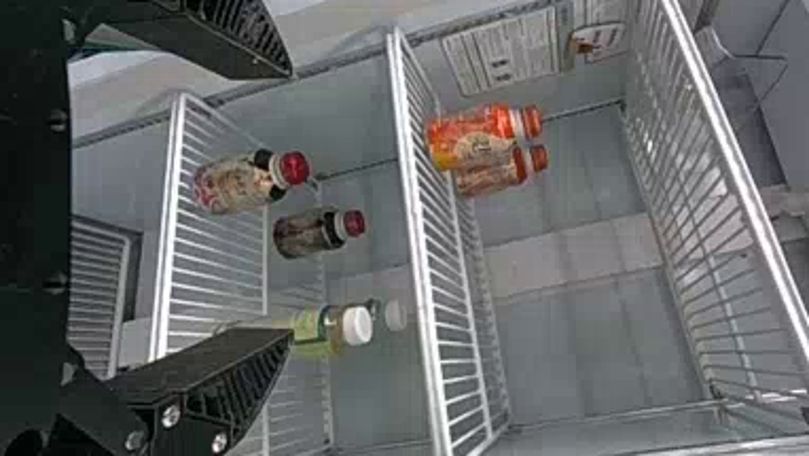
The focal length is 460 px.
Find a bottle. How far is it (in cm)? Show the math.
Location: (242, 183)
Edges: (193, 194), (308, 165)
Apparent span = sqrt((308 - 193)^2 + (194 - 165)^2) = 119 px
True span ≈ 13.9 cm
Distance from the camera = focal length * true span / apparent span = 460 * 13.9 / 119 = 53.7 cm
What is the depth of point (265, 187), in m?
0.532
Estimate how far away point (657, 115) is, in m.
0.577
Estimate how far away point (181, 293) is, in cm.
51.6
